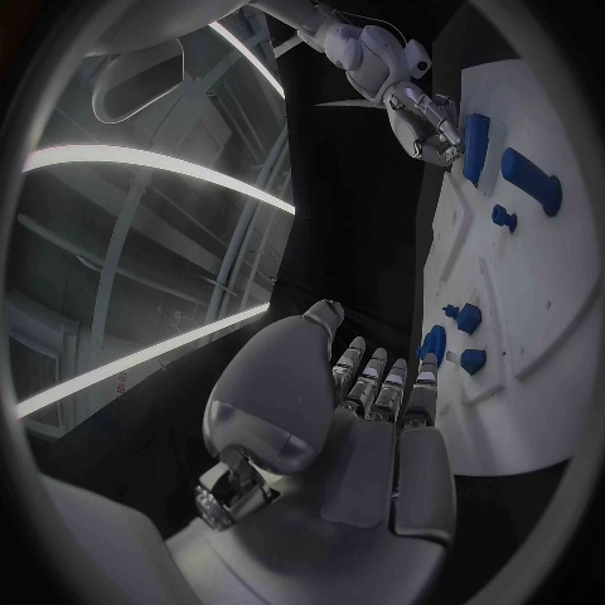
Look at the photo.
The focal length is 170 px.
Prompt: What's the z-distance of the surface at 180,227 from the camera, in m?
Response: The camera is 1.749 m from the surface at 180,227.

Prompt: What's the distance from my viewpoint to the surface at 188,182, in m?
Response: 1.661 m or so.

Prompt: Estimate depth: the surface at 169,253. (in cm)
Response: Approximately 173.3 cm.

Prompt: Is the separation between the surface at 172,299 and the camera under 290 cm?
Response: yes

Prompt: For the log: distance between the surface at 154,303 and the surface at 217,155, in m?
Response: Somewhere around 1.892 m.

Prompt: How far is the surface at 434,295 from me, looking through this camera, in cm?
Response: Roughly 25.4 cm from the viewpoint.

